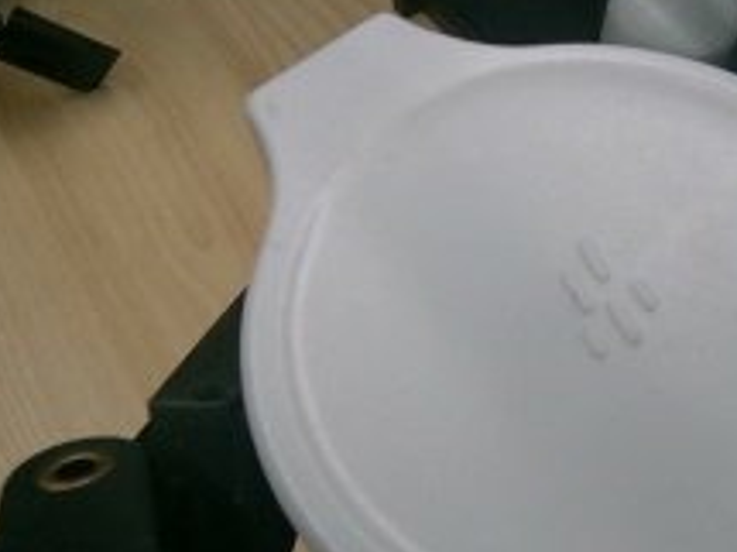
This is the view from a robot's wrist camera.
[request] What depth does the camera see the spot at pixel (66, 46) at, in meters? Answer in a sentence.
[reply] The spot at pixel (66, 46) has a depth from the camera of 0.306 meters.
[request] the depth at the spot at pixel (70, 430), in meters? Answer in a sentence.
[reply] From the viewpoint of this photo, the spot at pixel (70, 430) is 0.255 meters away.
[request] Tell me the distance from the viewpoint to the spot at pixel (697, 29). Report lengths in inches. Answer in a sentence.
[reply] Seen from the camera, the spot at pixel (697, 29) lies at a depth of 10.0 inches.
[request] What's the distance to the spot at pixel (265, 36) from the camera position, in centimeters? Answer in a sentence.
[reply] The camera is separated from the spot at pixel (265, 36) by 34.1 centimeters.
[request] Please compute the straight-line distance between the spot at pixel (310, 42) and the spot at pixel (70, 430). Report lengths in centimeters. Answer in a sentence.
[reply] Measured in 3D, the distance from the spot at pixel (310, 42) to the spot at pixel (70, 430) is 18.7 centimeters.
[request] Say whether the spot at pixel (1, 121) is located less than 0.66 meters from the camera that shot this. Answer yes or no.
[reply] Yes.
